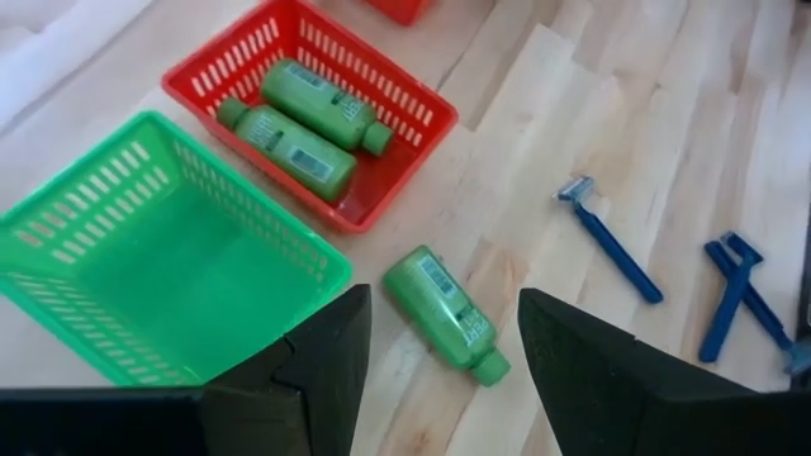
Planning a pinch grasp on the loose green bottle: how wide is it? Approx. 1.5 inches.
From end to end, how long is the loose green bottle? Approx. 3.9 inches.
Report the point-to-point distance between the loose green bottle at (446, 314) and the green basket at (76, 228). Approx. 8.8 inches.
